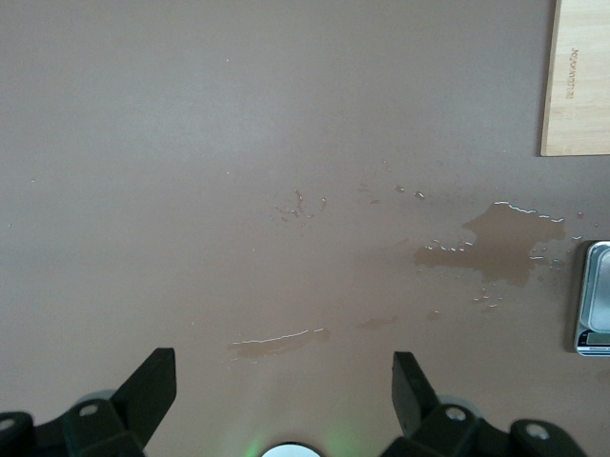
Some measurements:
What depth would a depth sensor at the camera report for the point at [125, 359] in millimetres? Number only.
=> 702
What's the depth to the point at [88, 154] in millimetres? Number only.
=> 622
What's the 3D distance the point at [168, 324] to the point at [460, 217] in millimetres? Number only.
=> 552
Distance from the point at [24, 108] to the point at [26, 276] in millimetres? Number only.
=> 300
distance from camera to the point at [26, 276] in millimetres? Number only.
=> 675
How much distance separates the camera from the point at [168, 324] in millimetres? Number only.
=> 681
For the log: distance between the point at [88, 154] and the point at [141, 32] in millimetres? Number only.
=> 218
